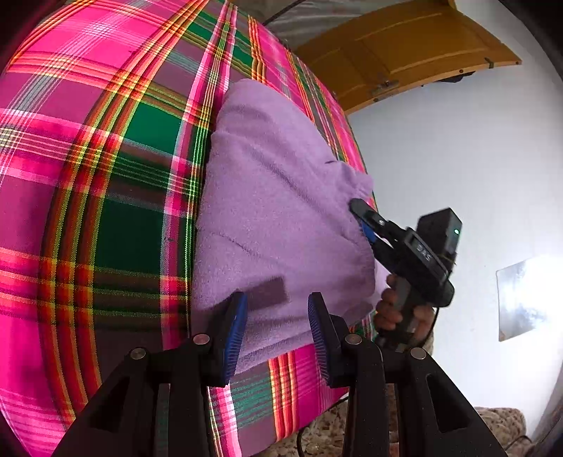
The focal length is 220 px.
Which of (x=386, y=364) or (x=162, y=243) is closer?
(x=386, y=364)

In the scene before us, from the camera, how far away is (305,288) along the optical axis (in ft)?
0.550

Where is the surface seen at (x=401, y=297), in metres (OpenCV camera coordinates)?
(0.139, 0.065, 0.217)

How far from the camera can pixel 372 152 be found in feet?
3.667

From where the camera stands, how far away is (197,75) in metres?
0.145

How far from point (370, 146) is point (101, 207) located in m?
1.340

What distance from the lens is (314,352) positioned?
0.178m

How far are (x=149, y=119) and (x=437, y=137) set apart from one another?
1.298 metres

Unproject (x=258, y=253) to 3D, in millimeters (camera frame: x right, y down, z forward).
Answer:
(-14, 8, 140)

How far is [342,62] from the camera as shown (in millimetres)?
998

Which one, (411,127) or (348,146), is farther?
(411,127)

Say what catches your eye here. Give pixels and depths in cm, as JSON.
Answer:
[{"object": "pink-green-red plaid sheet", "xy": [105, 175], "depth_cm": 8.1}]

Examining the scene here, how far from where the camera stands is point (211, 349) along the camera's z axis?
7.4cm

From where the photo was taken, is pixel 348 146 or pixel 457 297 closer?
pixel 348 146

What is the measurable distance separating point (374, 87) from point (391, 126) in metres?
0.277

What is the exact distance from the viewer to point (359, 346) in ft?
0.236

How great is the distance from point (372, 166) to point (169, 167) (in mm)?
1236

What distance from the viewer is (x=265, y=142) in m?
0.152
